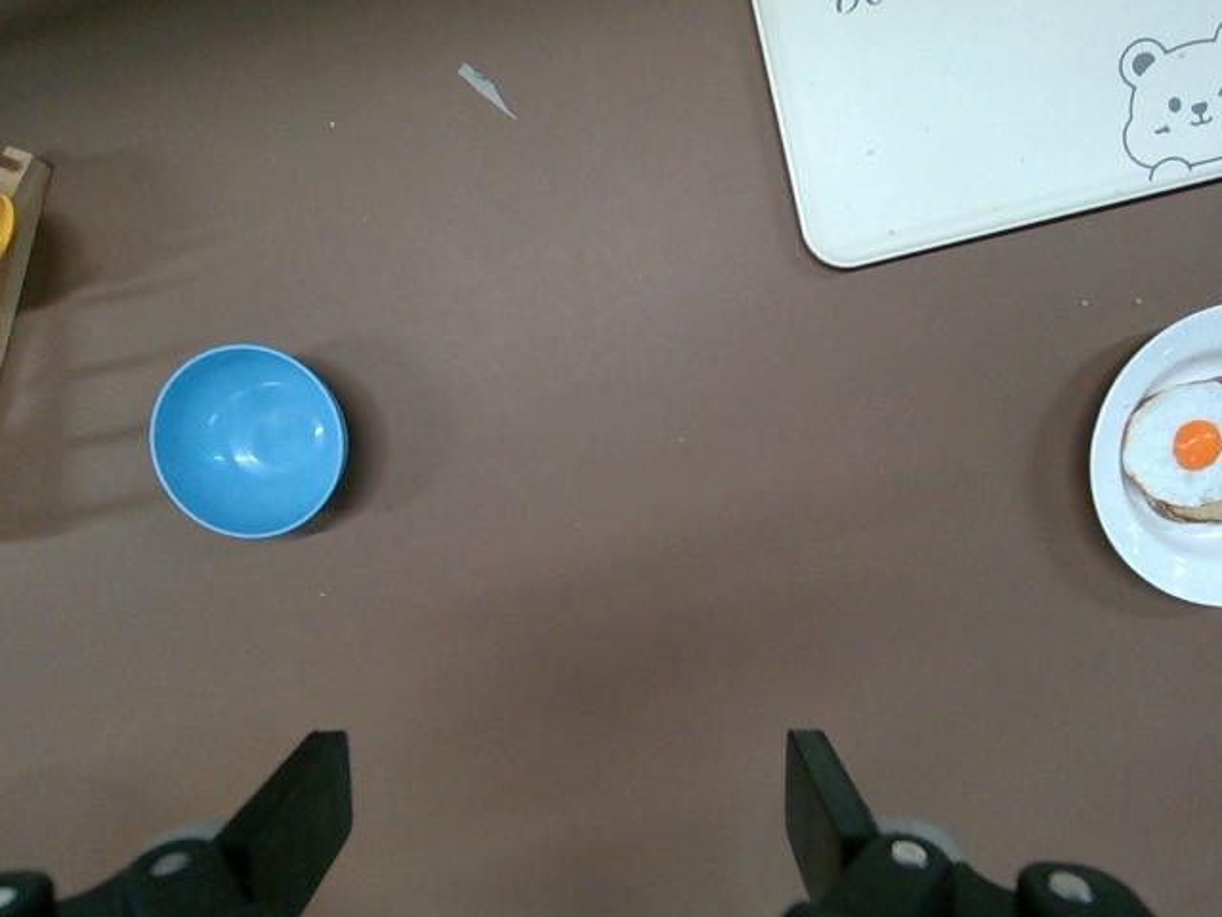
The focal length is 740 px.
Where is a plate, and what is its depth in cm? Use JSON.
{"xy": [1173, 554], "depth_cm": 54.7}
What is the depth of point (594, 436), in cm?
56.0
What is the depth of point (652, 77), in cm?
53.5
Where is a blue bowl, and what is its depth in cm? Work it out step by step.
Location: (249, 434)
Opposite edges: (177, 371), (317, 511)
Apparent size = √((317 - 177)² + (511 - 371)²) = 198 px
Physical size ≈ 13.4 cm
Depth = focal length × physical size / apparent size = 740 × 13.4 / 198 = 50.1 cm
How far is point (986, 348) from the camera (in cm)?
55.2
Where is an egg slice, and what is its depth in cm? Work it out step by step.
Location: (1173, 434)
Opposite edges: (1172, 386), (1172, 518)
Apparent size = 518 - 386 = 132 px
Physical size ≈ 9.8 cm
Depth = focal length × physical size / apparent size = 740 × 9.8 / 132 = 54.9 cm
